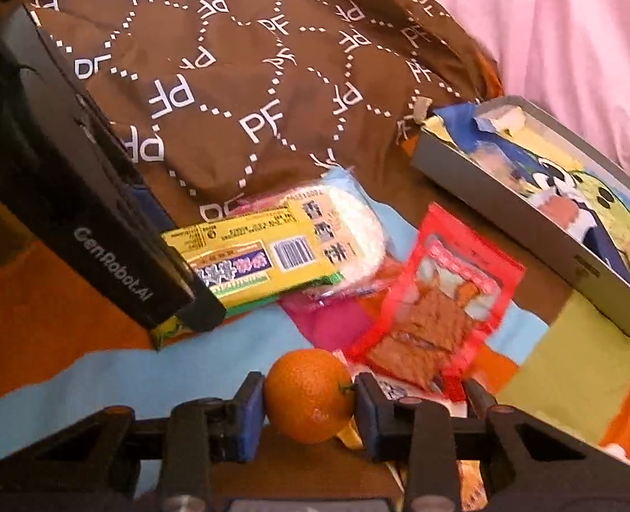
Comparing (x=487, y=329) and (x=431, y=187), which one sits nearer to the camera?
(x=487, y=329)

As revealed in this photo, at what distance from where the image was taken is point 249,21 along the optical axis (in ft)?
1.158

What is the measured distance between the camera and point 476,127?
391 millimetres

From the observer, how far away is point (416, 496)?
5.7cm

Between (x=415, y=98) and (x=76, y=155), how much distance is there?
334 mm

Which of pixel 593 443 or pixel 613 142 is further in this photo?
pixel 613 142

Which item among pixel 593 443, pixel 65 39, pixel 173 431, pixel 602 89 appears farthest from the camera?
pixel 602 89

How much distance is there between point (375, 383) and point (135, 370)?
10.1 centimetres

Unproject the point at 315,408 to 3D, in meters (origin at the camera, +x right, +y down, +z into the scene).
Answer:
(0.000, 0.047, 0.124)

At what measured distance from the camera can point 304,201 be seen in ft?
0.843

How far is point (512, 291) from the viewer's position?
0.260 metres

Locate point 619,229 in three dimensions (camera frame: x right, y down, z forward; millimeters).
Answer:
(316, -32, 358)

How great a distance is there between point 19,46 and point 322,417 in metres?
0.141

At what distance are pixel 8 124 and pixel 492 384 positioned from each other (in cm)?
25.4

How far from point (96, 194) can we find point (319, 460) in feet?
0.444

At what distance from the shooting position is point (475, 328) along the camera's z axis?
0.237m

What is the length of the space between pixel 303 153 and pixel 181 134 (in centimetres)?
9.6

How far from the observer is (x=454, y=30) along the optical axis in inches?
16.35

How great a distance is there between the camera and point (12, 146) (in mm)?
73

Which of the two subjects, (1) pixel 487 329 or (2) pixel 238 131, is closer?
(1) pixel 487 329

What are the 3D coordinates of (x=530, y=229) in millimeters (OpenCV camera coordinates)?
(156, -21, 280)

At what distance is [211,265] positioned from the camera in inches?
8.15

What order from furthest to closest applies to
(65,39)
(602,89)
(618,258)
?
(602,89) > (618,258) > (65,39)
